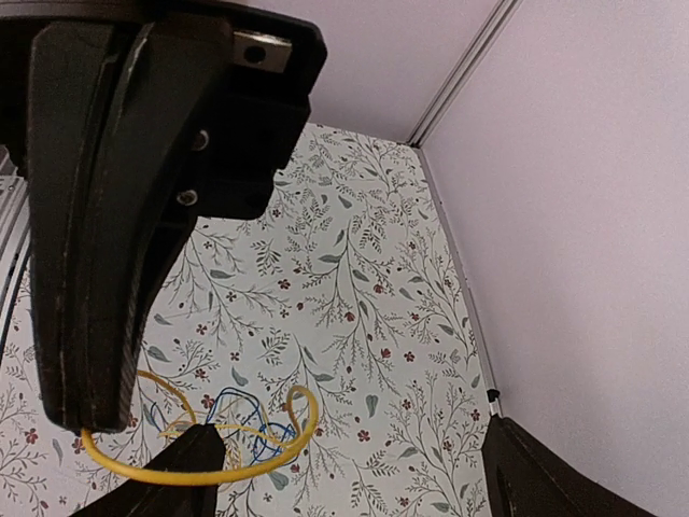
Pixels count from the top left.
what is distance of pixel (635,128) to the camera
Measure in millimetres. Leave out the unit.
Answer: 367
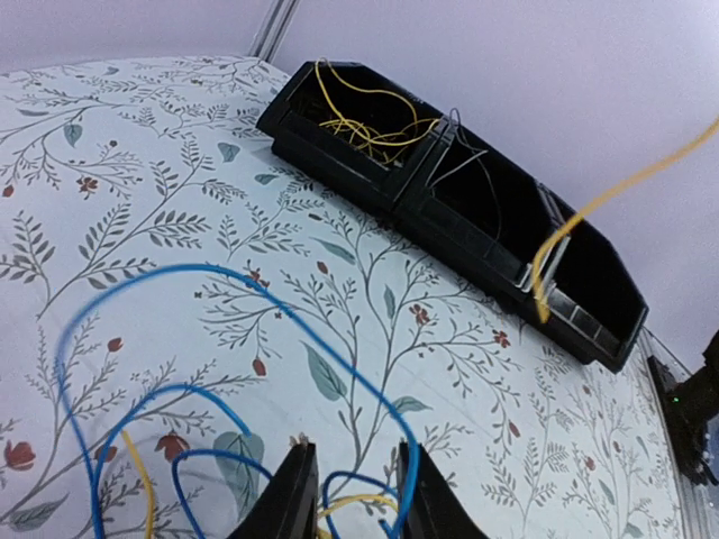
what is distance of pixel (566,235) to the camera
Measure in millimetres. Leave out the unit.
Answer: 271
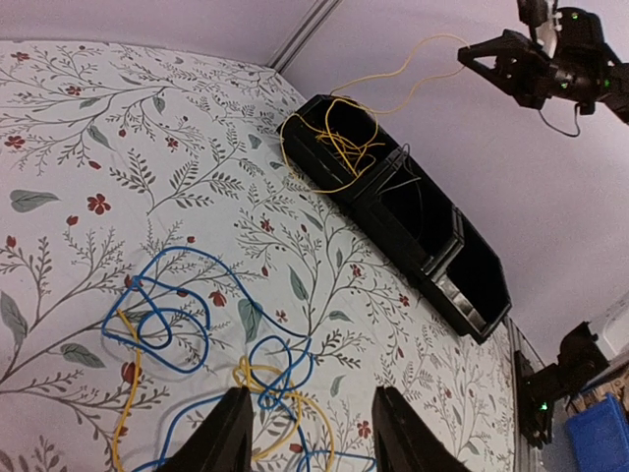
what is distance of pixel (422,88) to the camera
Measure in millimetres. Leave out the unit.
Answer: 575
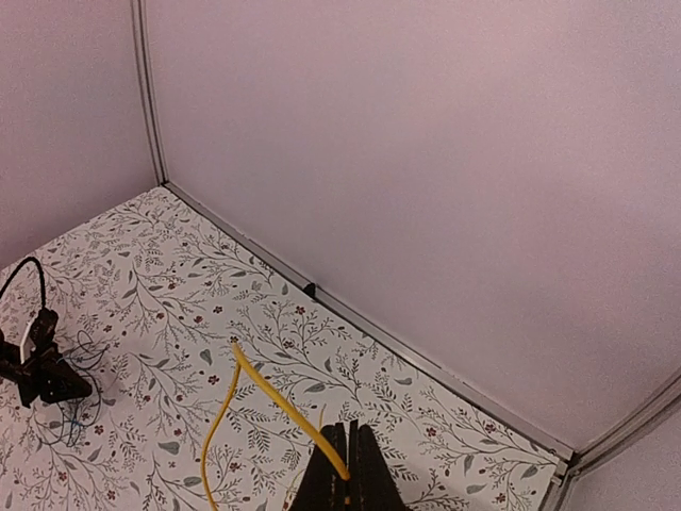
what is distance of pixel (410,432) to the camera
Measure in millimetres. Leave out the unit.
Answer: 462
